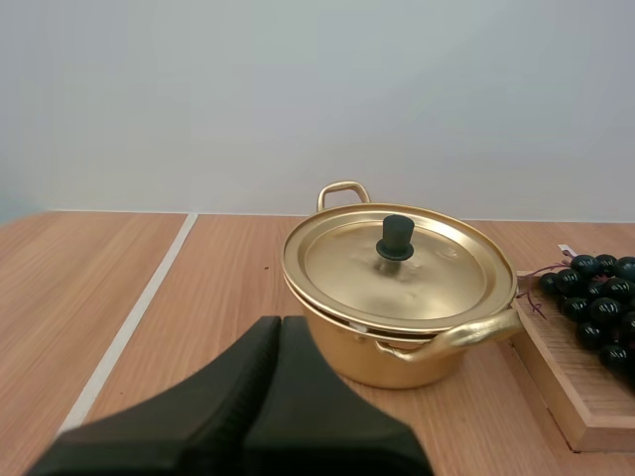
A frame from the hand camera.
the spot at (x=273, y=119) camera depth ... 43.6 centimetres.
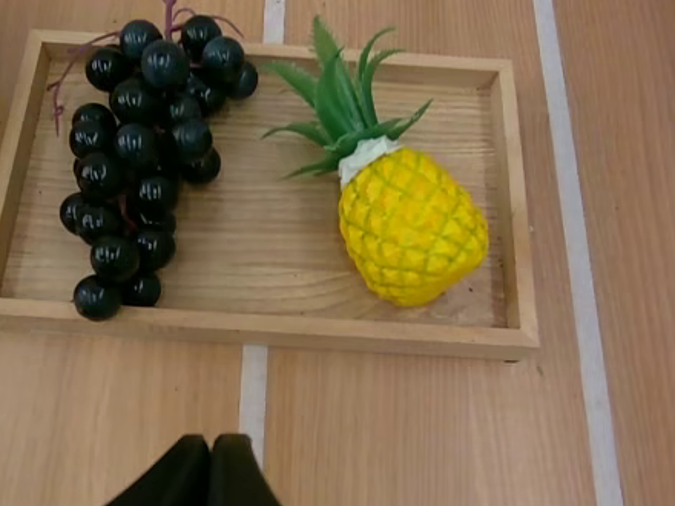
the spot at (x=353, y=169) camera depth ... 26.9 centimetres.
